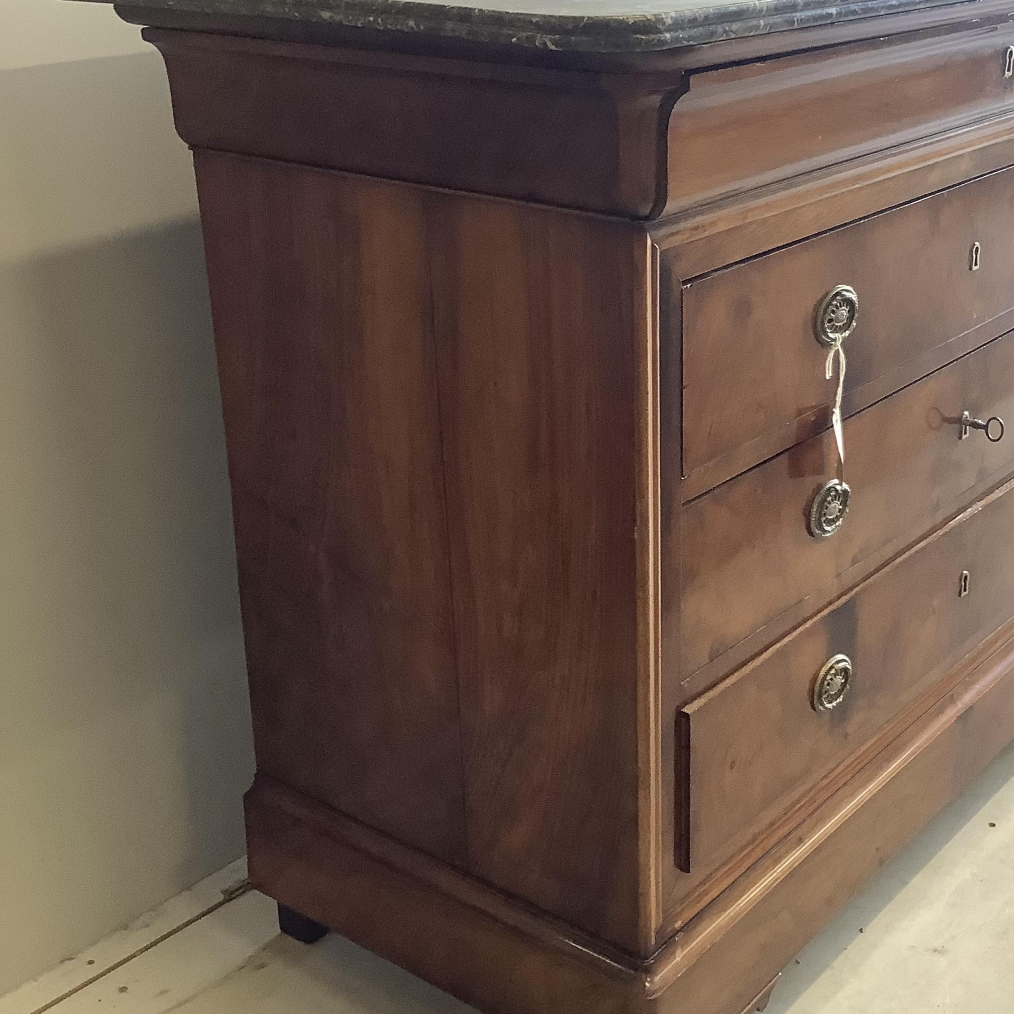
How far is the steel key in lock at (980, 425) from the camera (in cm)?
149.7
